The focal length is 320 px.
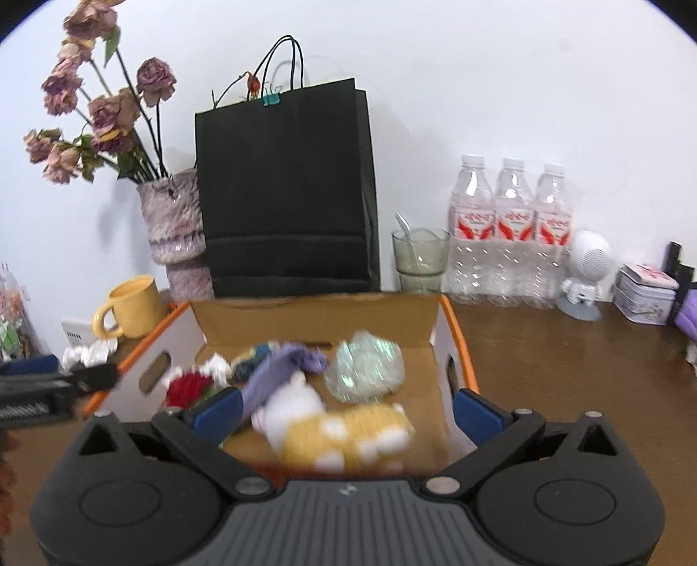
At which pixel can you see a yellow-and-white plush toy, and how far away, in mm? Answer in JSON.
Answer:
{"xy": [344, 431], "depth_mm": 216}

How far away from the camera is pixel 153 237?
0.456 metres

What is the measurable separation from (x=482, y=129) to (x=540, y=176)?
0.114 m

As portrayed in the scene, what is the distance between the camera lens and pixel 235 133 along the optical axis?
375 mm

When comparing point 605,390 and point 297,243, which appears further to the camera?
point 297,243

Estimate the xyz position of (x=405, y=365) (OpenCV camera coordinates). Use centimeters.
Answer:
(6.3, 5.9, 36.3)

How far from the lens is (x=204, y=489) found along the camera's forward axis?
5.1cm

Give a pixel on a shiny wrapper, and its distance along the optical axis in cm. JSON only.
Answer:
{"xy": [366, 366], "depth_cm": 28.2}

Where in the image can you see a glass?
(421, 255)

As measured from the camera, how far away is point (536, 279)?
440 millimetres

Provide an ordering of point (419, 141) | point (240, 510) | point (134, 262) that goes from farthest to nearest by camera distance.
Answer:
point (134, 262) > point (419, 141) > point (240, 510)

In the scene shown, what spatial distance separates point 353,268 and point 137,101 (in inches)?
15.67

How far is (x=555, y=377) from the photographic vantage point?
315 millimetres

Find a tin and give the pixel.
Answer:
(645,298)

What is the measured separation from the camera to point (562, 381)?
308 millimetres

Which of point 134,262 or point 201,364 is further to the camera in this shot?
point 134,262

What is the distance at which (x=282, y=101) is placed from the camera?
0.345m

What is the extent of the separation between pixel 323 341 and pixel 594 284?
0.428 meters

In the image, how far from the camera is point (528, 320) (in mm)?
428

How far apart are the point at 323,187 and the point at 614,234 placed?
19.10 inches

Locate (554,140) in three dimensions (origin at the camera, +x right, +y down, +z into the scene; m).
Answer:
(0.310, -0.262, 0.365)
